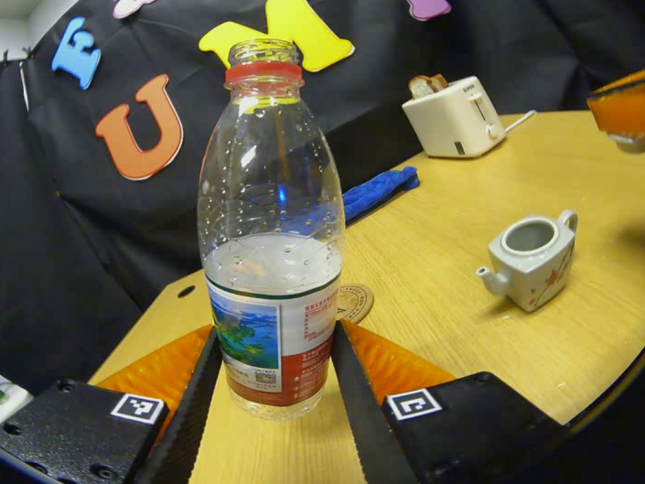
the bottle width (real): 0.058 meters
